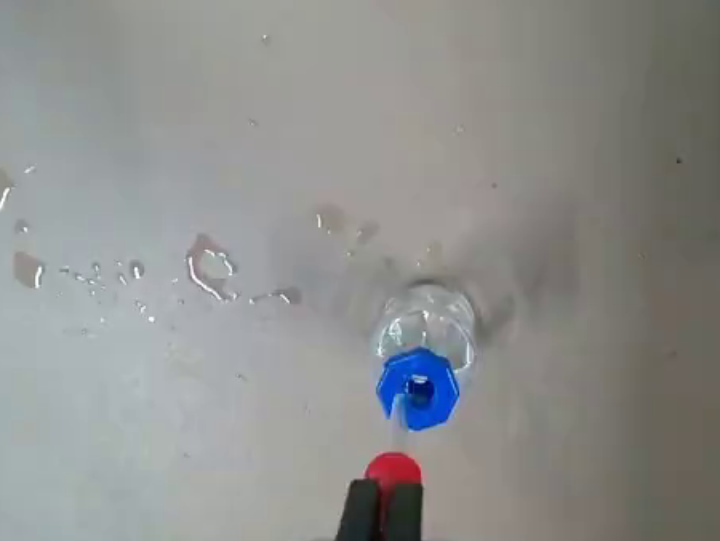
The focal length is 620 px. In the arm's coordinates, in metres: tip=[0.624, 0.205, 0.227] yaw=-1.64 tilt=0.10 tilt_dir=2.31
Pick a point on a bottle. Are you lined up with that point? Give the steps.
Bottle: at (424, 338)
Spot straight below the gripper: (422, 370)
Gap right in the image ≈ 0.000 m
Gap up in the image ≈ 0.007 m
Image right, in the arm's axes = (cos(yaw), sin(yaw)) = (cos(-1.64), sin(-1.64)) = (-0.069, -0.998)
Image up, in the arm's axes = (-sin(yaw), cos(yaw)) = (0.998, -0.069)
Move = gap right × image right + gap up × image up = 0.000 × (-0.069, -0.998) + 0.007 × (0.998, -0.069) = (0.007, 0.000) m
Target = tip + move = (0.624, 0.205) + (0.007, 0.000) = (0.631, 0.205) m
Distance to move = √(0.007² + 0.000²) = 0.007 m
Lined up (within 0.02 m)? 0.007 < 0.02, so yes
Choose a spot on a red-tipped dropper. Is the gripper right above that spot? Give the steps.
Red-tipped dropper: at (392, 468)
Spot straight below the gripper: (422, 370)
Gap right in the image ≈ 0.000 m
Gap up in the image ≈ 0.008 m (measured in the arm's xy plane; from this camera angle, the point appears below the landing spot)
Image right, in the arm's axes = (cos(yaw), sin(yaw)) = (cos(-1.64), sin(-1.64)) = (-0.069, -0.998)
Image up, in the arm's axes = (-sin(yaw), cos(yaw)) = (0.998, -0.069)
Move = gap right × image right + gap up × image up = 0.000 × (-0.069, -0.998) + 0.008 × (0.998, -0.069) = (0.008, -0.001) m
Target = tip + move = (0.624, 0.205) + (0.008, -0.001) = (0.632, 0.204) m
Distance to move = √(0.008² + (-0.001)²) = 0.008 m
Lined up (within 0.02 m)? 0.008 < 0.02, so yes
